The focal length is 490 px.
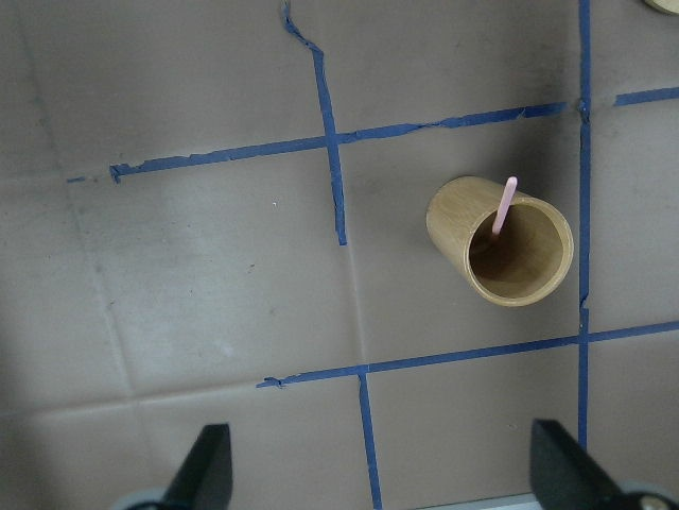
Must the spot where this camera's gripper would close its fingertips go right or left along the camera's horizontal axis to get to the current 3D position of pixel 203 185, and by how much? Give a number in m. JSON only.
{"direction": "left", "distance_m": 0.145}

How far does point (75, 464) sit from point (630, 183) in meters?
0.654

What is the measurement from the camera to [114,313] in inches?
19.45

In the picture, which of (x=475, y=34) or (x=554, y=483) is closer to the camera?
(x=554, y=483)

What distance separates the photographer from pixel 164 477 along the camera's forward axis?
21.68 inches

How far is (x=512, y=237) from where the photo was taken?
44.9 cm

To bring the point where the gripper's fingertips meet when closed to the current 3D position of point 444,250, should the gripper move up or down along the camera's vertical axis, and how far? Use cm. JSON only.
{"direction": "up", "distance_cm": 6.1}

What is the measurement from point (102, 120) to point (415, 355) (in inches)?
14.90

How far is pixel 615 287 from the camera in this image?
1.649ft

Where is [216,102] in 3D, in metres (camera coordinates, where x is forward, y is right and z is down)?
(0.440, -0.116, -0.134)

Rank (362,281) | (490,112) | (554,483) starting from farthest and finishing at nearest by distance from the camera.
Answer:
(362,281), (490,112), (554,483)

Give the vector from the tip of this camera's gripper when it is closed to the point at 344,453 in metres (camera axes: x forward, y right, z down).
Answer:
(0.389, -0.013, 0.165)

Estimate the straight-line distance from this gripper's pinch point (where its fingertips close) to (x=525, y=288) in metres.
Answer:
0.258

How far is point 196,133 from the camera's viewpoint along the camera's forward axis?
447mm

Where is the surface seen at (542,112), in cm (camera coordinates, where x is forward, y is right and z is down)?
(45.2, 18.1, -12.9)

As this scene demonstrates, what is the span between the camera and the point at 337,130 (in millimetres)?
451

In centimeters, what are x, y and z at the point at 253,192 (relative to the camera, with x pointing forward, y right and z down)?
(46.4, -8.8, -5.6)

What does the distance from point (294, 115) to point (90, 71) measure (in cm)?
18.2

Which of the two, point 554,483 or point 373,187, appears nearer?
point 554,483

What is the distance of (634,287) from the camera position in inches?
19.82

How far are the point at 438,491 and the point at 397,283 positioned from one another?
0.862ft

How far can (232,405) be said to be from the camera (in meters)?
0.527

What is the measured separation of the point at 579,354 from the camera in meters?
0.523

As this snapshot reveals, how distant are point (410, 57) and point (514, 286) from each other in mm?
218

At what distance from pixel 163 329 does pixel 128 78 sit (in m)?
0.243

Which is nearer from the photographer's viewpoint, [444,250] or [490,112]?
[444,250]

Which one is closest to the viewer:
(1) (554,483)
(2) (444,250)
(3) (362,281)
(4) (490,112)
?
(1) (554,483)
